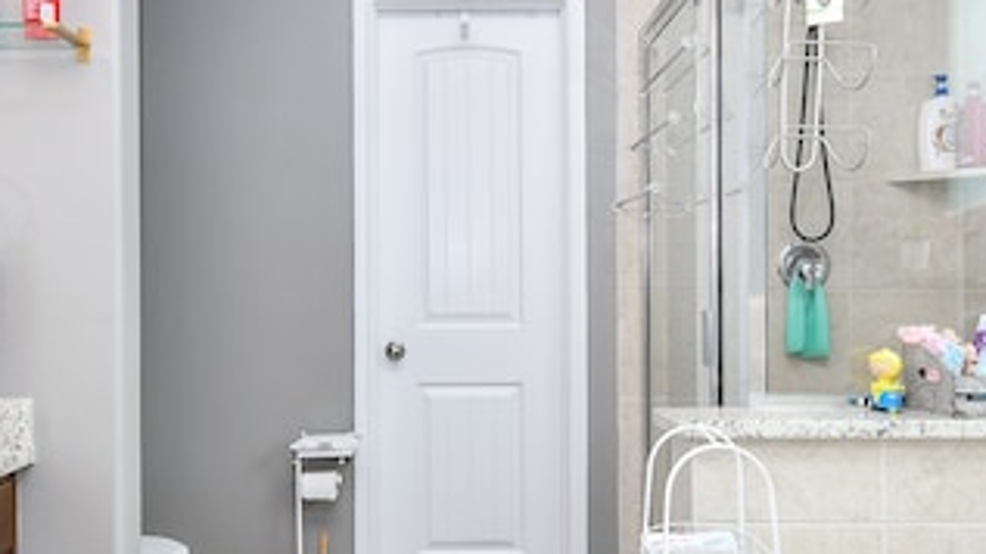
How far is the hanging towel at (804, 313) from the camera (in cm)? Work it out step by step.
Edge pixels: (807, 276), (806, 361)
Real size: about 18.9 cm
Size in pixels = sqrt((807 - 806)^2 + (361 - 276)^2) = 85 px
Focal length: about 890 px
Distance = focal length * real size / size in pixels = 890 * 18.9 / 85 = 197.9 cm
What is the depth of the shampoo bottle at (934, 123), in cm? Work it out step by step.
Edge pixels: (937, 74), (937, 173)
Real size: about 23.9 cm
Size in pixels = 173 - 74 = 99 px
Distance = focal length * real size / size in pixels = 890 * 23.9 / 99 = 214.9 cm
